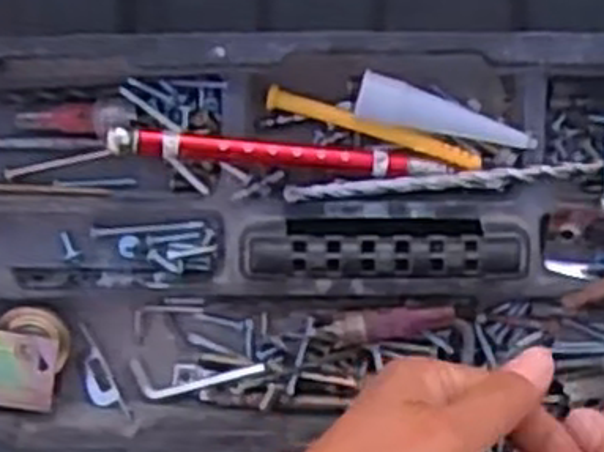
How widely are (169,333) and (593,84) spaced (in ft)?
0.720

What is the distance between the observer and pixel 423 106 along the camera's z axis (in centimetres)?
45.3

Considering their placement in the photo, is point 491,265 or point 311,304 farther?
point 311,304

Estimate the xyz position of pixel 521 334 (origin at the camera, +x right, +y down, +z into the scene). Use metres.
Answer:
(0.099, 0.049, 0.482)

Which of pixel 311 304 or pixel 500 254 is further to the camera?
pixel 311 304

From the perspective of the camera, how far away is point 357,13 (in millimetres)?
483

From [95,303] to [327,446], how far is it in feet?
0.512

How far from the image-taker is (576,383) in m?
0.464

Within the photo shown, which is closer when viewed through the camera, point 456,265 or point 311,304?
point 456,265

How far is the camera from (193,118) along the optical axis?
0.470 m

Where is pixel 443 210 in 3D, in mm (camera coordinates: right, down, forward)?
(62, -7, 467)

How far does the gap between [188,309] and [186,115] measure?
0.089 metres

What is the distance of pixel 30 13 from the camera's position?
0.492 meters

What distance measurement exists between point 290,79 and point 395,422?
16.3 cm

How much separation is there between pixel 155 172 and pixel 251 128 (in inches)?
1.96

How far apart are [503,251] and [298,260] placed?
0.276ft

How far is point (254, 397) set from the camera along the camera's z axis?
19.01 inches

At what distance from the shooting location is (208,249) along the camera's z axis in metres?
0.480

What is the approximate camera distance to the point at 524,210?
46.7cm

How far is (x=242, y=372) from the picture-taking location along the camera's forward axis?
474 mm

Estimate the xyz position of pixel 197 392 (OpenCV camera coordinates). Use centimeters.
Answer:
(-4.8, 7.6, 49.0)
